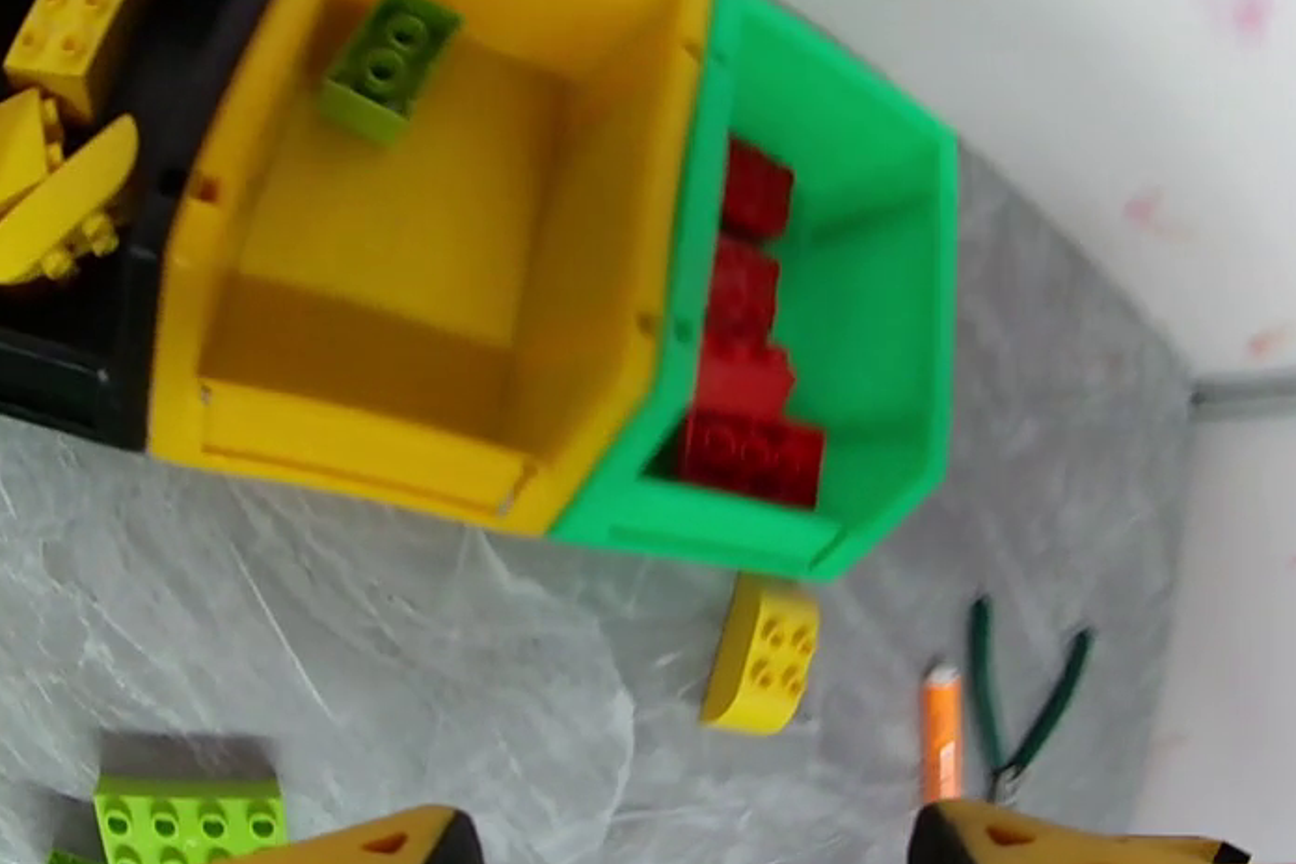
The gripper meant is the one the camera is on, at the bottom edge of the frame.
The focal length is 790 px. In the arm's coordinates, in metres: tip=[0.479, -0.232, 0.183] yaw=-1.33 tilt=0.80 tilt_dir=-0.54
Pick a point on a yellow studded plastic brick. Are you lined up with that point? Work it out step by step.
Yellow studded plastic brick: pixel (62, 222)
Spot straight below the gripper: (383, 632)
Offset right in the picture ≈ -0.110 m
Offset up in the picture ≈ 0.113 m
Picture right, in the arm's axes = (cos(yaw), sin(yaw)) = (cos(-1.33), sin(-1.33)) = (0.238, -0.971)
Picture up, in the arm's axes = (-sin(yaw), cos(yaw)) = (0.971, 0.238)
Move = offset right × picture right + offset up × picture up = -0.110 × (0.238, -0.971) + 0.113 × (0.971, 0.238) = (0.084, 0.134) m
New position = tip + move = (0.479, -0.232) + (0.084, 0.134) = (0.563, -0.098) m
Distance to move = √(0.084² + 0.134²) = 0.158 m
Lined up (within 0.02 m)? 0.158 ≥ 0.02, so no
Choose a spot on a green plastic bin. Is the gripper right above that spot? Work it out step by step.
Green plastic bin: pixel (864, 321)
Spot straight below the gripper: (383, 632)
Offset right in the picture ≈ 0.167 m
Offset up in the picture ≈ 0.111 m
Picture right, in the arm's axes = (cos(yaw), sin(yaw)) = (cos(-1.33), sin(-1.33)) = (0.238, -0.971)
Picture up, in the arm's axes = (-sin(yaw), cos(yaw)) = (0.971, 0.238)
Move = offset right × picture right + offset up × picture up = 0.167 × (0.238, -0.971) + 0.111 × (0.971, 0.238) = (0.148, -0.136) m
New position = tip + move = (0.479, -0.232) + (0.148, -0.136) = (0.627, -0.368) m
Distance to move = √(0.148² + (-0.136)²) = 0.201 m
Lined up (within 0.02 m)? 0.201 ≥ 0.02, so no
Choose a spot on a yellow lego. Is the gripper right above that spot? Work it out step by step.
Yellow lego: pixel (766, 647)
Spot straight below the gripper: (383, 632)
Offset right in the picture ≈ 0.136 m
Offset up in the picture ≈ -0.012 m
Picture right, in the arm's axes = (cos(yaw), sin(yaw)) = (cos(-1.33), sin(-1.33)) = (0.238, -0.971)
Picture up, in the arm's axes = (-sin(yaw), cos(yaw)) = (0.971, 0.238)
Move = offset right × picture right + offset up × picture up = 0.136 × (0.238, -0.971) + (-0.012) × (0.971, 0.238) = (0.021, -0.135) m
New position = tip + move = (0.479, -0.232) + (0.021, -0.135) = (0.500, -0.367) m
Distance to move = √(0.021² + (-0.135)²) = 0.137 m
Lined up (within 0.02 m)? 0.137 ≥ 0.02, so no
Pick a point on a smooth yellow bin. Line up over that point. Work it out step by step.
Smooth yellow bin: pixel (414, 321)
Spot straight below the gripper: (383, 632)
Offset right in the picture ≈ 0.008 m
Offset up in the picture ≈ 0.099 m
Picture right, in the arm's axes = (cos(yaw), sin(yaw)) = (cos(-1.33), sin(-1.33)) = (0.238, -0.971)
Picture up, in the arm's axes = (-sin(yaw), cos(yaw)) = (0.971, 0.238)
Move = offset right × picture right + offset up × picture up = 0.008 × (0.238, -0.971) + 0.099 × (0.971, 0.238) = (0.098, 0.016) m
New position = tip + move = (0.479, -0.232) + (0.098, 0.016) = (0.577, -0.216) m
Distance to move = √(0.098² + 0.016²) = 0.099 m
Lined up already (within 0.02 m)? 0.099 ≥ 0.02, so no
